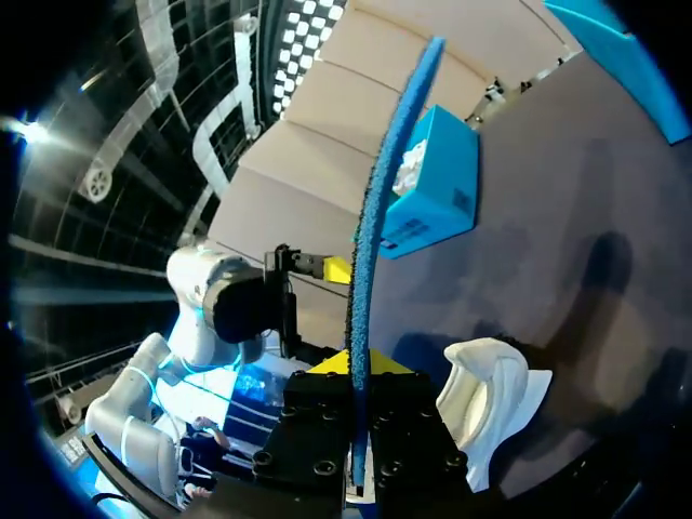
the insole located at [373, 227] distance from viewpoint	2.7 inches.
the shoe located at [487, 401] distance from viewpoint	5.7 inches.
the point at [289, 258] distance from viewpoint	9.0 inches.
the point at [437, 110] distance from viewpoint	16.6 inches.
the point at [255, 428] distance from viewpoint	55.0 inches.
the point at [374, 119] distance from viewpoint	75.7 inches.
